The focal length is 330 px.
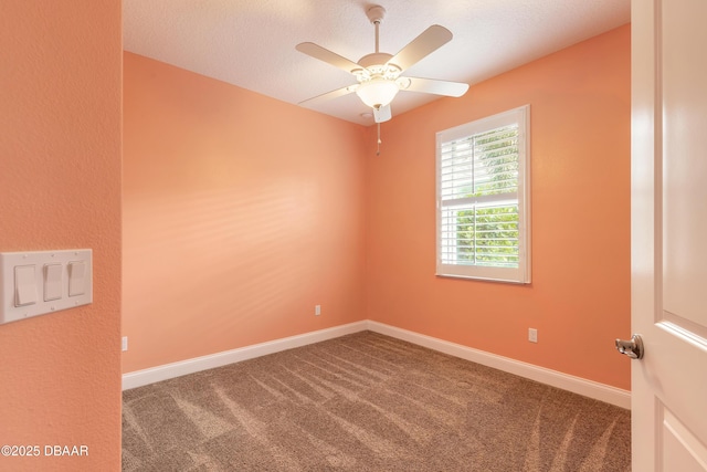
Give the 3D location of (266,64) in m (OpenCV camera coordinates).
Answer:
(-0.74, -1.47, 2.79)

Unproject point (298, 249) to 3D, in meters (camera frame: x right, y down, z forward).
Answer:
(-0.62, 0.15, 3.68)

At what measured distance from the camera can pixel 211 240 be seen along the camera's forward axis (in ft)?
9.98

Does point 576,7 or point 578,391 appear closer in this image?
point 576,7

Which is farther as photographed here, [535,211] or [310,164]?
[310,164]

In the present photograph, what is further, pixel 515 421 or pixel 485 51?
pixel 485 51

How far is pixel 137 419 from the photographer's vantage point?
7.11 ft

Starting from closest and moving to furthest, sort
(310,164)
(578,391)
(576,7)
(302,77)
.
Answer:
(576,7) → (578,391) → (302,77) → (310,164)

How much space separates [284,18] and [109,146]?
1950 mm

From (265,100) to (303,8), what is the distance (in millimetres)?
1423

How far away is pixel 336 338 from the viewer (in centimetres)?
391

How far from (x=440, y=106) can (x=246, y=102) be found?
6.58 feet

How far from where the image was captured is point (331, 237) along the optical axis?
4016 mm

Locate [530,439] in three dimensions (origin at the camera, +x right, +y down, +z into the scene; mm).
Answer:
(1057, 1212, 1939)

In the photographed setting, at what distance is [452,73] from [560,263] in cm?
188

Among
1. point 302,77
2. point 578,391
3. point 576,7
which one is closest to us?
point 576,7

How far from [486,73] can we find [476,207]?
1.21 metres

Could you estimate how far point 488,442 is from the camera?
75.4 inches

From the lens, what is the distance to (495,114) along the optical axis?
2.99m

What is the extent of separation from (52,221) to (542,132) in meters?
3.10

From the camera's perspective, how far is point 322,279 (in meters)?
3.90

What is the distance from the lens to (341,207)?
4129 millimetres

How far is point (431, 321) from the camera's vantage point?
11.7 ft
